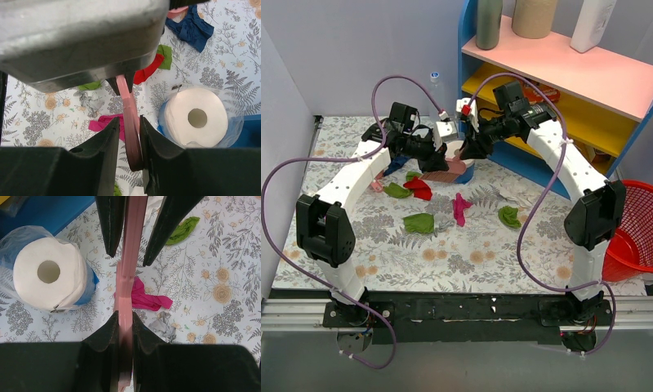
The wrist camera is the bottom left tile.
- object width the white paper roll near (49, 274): 11.0 cm
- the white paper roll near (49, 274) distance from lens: 24.1 cm
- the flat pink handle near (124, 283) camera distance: 10.8 cm
